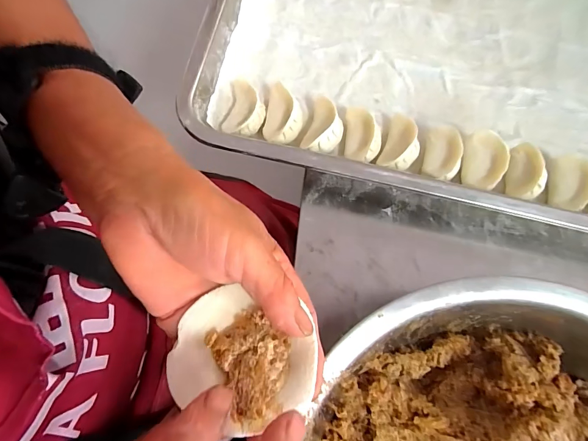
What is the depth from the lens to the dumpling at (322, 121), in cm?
31.4
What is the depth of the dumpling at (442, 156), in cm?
31.0
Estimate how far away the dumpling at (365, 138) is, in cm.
31.3
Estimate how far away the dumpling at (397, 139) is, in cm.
31.3
